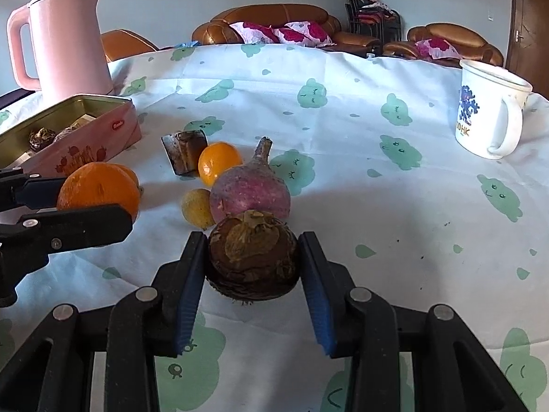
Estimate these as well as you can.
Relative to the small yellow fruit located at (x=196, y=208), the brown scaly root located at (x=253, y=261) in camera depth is closer.
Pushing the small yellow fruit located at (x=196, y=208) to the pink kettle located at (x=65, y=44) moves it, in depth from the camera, farther
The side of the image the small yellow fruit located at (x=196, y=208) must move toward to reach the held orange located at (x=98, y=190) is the left.
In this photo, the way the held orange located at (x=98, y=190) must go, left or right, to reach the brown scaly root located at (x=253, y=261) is right.
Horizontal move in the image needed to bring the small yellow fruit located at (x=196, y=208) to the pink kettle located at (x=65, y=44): left.
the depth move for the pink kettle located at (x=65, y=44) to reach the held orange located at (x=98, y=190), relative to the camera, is closer
